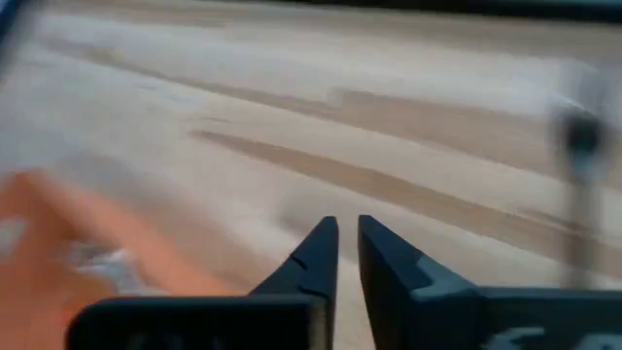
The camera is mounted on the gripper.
Q1. Which one is deeper in the image, the spot at pixel (255,213) or the spot at pixel (547,283)?
A: the spot at pixel (547,283)
B: the spot at pixel (255,213)
A1. B

Q2. The spot at pixel (177,63) is it farther from camera than the spot at pixel (16,119)?
A: No
B: Yes
A2. A

Q3. In this picture, how far from the camera is the spot at pixel (49,256)?
A: 26.0 centimeters
B: 18.0 centimeters
A3. A

Q4. Please tell me the depth of the spot at pixel (603,60) as seen from the camera.
A: 18.4 centimeters
B: 33.1 centimeters
A4. A

Q5. If I drew a straight line from the spot at pixel (603,60) to the spot at pixel (177,63), how long would it be?
A: 49.3 centimeters
B: 101.9 centimeters
C: 70.9 centimeters
D: 34.3 centimeters
A5. D

Q6. Any idea how far the spot at pixel (49,256) is from the spot at pixel (257,263)?
A: 18.3 centimeters
B: 4.8 centimeters
C: 9.4 centimeters
D: 35.8 centimeters
A6. A

Q7. quick q: the spot at pixel (257,263) under 12 centimeters from the cam?
A: Yes
B: No
A7. B

